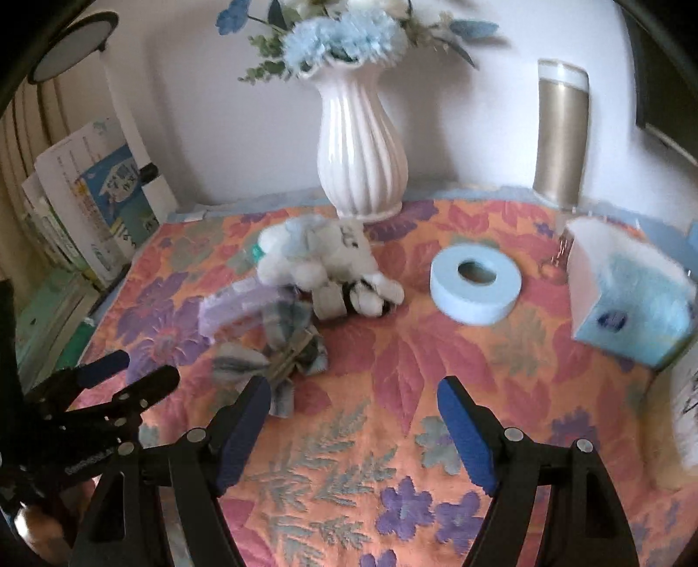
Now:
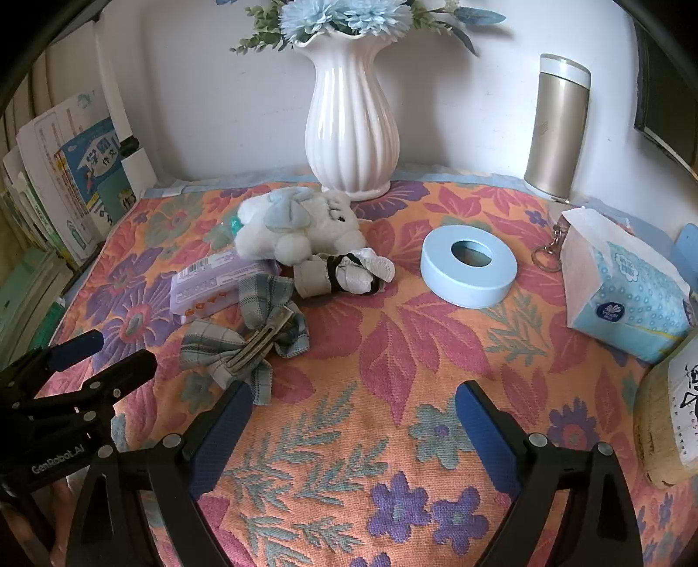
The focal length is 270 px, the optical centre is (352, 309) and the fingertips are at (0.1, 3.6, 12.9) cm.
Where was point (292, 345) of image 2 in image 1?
[312, 364]
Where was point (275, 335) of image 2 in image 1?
[297, 355]
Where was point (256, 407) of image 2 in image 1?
[281, 420]
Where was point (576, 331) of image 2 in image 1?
[579, 342]
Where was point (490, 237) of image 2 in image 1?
[496, 253]
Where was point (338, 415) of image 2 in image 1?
[352, 426]
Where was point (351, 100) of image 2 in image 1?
[357, 125]
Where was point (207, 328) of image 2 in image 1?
[234, 350]
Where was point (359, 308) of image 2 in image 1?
[372, 329]
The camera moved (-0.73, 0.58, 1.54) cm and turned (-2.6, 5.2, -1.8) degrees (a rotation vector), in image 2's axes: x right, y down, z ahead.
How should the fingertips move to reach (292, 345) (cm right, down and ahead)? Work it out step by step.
Same point in image 1: (312, 364)
Lens distortion: small
Corrected for the turn = (312, 364) rotated by (2.6, -5.2, 1.8) degrees = (285, 351)
Shift in x = 285 − 292 = -7 px, too small to triangulate
Depth ≈ 14.3 cm
Right of the camera = (x − centre x) × depth / focal length = (292 − 352) × 14.3 / 270 = -3.2 cm
Down from the camera = (y − centre y) × depth / focal length = (345 − 309) × 14.3 / 270 = 1.9 cm
From the fingertips = (right, down, depth) − fingertips = (-3.2, 1.9, 14.3) − (0.1, 3.6, 12.9) = (-3.3, -1.7, 1.4) cm
Is that point where the fingertips would close? no
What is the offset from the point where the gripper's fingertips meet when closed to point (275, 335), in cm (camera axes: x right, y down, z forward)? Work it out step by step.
Same point in image 1: (297, 355)
Lens distortion: small
Corrected for the turn = (297, 355) rotated by (2.6, -5.2, 1.8) degrees = (270, 341)
Shift in y = 341 − 335 = 6 px, too small to triangulate
Depth ≈ 14.3 cm
Right of the camera = (x − centre x) × depth / focal length = (275 − 352) × 14.3 / 270 = -4.1 cm
Down from the camera = (y − centre y) × depth / focal length = (335 − 309) × 14.3 / 270 = 1.4 cm
From the fingertips = (right, down, depth) − fingertips = (-4.1, 1.4, 14.3) − (0.1, 3.6, 12.9) = (-4.2, -2.2, 1.4) cm
Is that point where the fingertips would close? no
